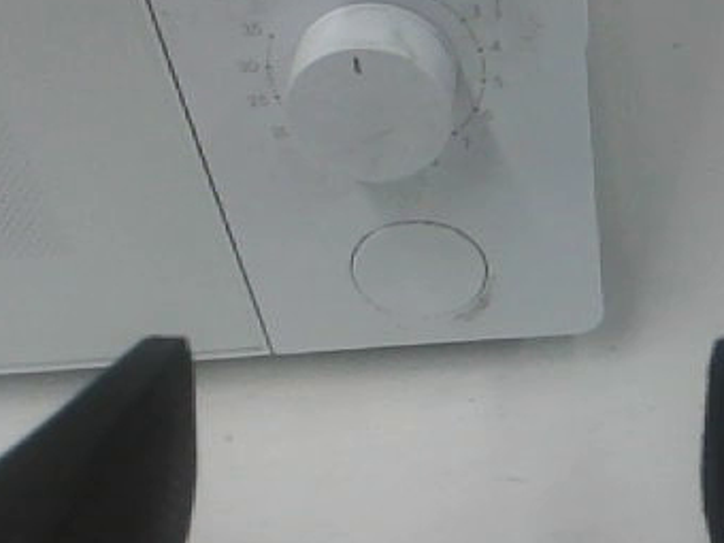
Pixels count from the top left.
### fingertips to the timer knob under 70 millimeters?
nope

